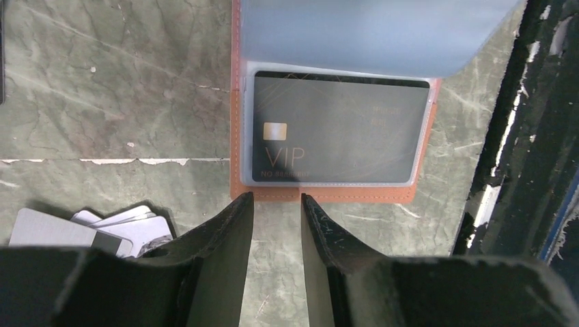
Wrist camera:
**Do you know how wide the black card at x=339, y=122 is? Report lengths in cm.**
5.6

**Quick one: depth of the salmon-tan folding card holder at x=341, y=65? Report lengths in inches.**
5.3

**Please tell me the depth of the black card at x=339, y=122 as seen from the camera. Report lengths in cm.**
14.8

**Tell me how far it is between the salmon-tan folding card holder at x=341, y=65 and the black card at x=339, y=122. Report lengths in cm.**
2.8

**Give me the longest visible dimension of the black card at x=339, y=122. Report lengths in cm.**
8.8

